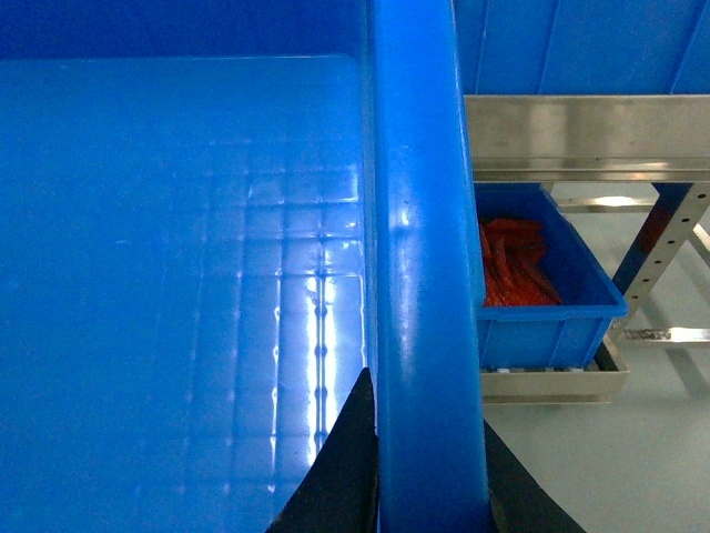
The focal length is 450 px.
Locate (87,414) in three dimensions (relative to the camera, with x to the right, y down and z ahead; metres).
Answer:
(-0.138, 0.069, 0.218)

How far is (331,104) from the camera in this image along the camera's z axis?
0.27 meters

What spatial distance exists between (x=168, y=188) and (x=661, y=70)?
507 mm

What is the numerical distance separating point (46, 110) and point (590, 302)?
897 millimetres

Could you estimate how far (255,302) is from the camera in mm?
238

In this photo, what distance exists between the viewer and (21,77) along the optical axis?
0.28m

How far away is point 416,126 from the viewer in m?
0.08

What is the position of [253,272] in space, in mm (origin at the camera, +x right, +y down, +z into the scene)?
(-61, -2, 243)

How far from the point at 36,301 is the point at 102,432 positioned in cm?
8.2

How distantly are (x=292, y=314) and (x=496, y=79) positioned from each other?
14.88 inches

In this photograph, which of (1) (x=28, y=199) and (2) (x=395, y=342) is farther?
(1) (x=28, y=199)

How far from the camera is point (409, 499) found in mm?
64

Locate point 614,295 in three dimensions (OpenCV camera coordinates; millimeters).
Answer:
(470, 38, 824)

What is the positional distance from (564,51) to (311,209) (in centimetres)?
36.3

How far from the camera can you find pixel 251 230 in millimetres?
251

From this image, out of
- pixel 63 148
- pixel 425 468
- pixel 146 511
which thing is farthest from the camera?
pixel 63 148

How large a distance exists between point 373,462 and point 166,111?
273 mm

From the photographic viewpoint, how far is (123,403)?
0.22m

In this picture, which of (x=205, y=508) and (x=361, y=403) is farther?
(x=205, y=508)

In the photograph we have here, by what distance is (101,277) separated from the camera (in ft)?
0.79

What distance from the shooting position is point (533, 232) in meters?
1.00

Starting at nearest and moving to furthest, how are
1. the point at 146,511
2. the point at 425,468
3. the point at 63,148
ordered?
the point at 425,468, the point at 146,511, the point at 63,148
